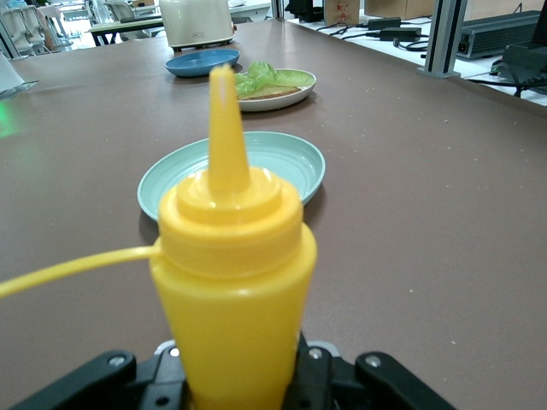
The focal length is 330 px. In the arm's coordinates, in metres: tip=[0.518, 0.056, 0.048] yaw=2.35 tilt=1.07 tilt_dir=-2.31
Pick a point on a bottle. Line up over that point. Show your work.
Bottle: at (232, 268)
Where the gripper would land: (268, 382)
Error right in the picture ~ 0.012 m, ignoring height (the point only appears left of the landing spot because of the viewpoint)
Error up in the picture ~ -0.052 m, ignoring height (the point only appears above the landing spot because of the viewpoint)
Picture right, in the arm's axes = (cos(yaw), sin(yaw)) = (cos(2.35), sin(2.35)) = (-0.703, 0.711)
Picture up, in the arm's axes = (-sin(yaw), cos(yaw)) = (-0.711, -0.703)
Move = error right * picture right + error up * picture up = 0.012 * (-0.703, 0.711) + (-0.052) * (-0.711, -0.703) = (0.029, 0.045) m
Goal = tip + move = (0.518, 0.056) + (0.029, 0.045) = (0.547, 0.101) m
Length of the move = sqrt(0.029**2 + 0.045**2) = 0.054 m
Lined up already (within 0.02 m)? 0.054 >= 0.02, so no
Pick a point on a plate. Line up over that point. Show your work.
Plate: at (293, 158)
Where the gripper would land: (268, 382)
Error right in the picture ~ 0.032 m
Error up in the picture ~ 0.255 m
Picture right, in the arm's axes = (cos(yaw), sin(yaw)) = (cos(2.35), sin(2.35)) = (-0.703, 0.711)
Picture up, in the arm's axes = (-sin(yaw), cos(yaw)) = (-0.711, -0.703)
Move = error right * picture right + error up * picture up = 0.032 * (-0.703, 0.711) + 0.255 * (-0.711, -0.703) = (-0.204, -0.157) m
Goal = tip + move = (0.518, 0.056) + (-0.204, -0.157) = (0.314, -0.101) m
Length of the move = sqrt((-0.204)**2 + (-0.157)**2) = 0.257 m
Lined up already (within 0.02 m)? 0.257 >= 0.02, so no
